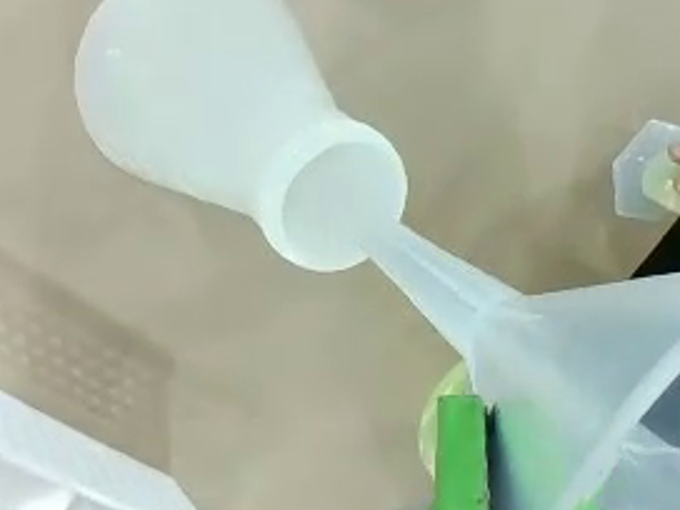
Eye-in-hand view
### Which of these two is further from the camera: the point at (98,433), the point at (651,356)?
the point at (98,433)

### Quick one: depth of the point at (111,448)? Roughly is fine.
approximately 48 centimetres

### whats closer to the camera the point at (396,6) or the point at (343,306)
the point at (396,6)

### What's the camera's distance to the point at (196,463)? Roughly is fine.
approximately 51 centimetres

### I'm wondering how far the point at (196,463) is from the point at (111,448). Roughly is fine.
approximately 5 centimetres

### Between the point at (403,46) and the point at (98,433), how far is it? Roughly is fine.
approximately 26 centimetres

